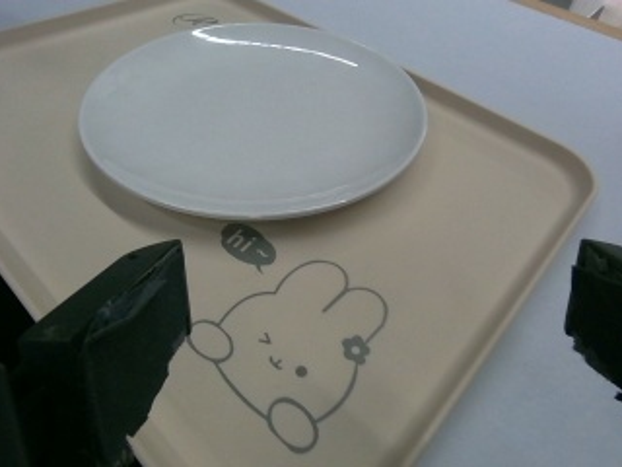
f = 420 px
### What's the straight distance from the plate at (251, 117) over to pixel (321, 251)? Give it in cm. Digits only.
11.7

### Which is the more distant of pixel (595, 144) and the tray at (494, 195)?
pixel (595, 144)

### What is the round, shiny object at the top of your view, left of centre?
A white plate.

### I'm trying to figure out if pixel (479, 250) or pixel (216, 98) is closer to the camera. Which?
pixel (479, 250)

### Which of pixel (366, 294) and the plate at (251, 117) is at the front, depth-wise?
pixel (366, 294)

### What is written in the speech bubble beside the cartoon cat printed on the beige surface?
It says "hi~", but the cartoon looks like a bunny, not a cat.

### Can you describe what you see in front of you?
A beige tray with rounded corners sits on a pale surface, with a glossy white plate resting on it. The tray is printed with a winking bunny and a small speech bubble that says "hi~". Two dark gripper fingers show at the left and right edges of the view.

